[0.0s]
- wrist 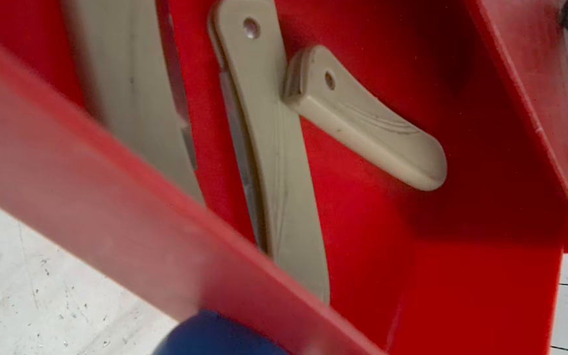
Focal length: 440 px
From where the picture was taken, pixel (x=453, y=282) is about 6.8 in away.
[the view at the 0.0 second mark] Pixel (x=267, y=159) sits 4.9 in from the camera.
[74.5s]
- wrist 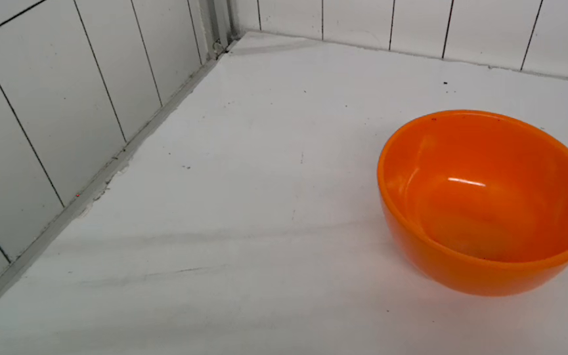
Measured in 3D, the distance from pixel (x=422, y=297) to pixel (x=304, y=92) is 8.3 in.
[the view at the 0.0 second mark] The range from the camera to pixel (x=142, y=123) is 4.0 in.
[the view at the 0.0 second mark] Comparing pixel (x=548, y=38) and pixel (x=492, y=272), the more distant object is pixel (x=492, y=272).
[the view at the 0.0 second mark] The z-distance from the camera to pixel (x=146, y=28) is 4.0 in.
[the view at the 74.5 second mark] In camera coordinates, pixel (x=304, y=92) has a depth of 15.6 in.
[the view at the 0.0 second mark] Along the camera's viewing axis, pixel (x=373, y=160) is 5.8 in out.
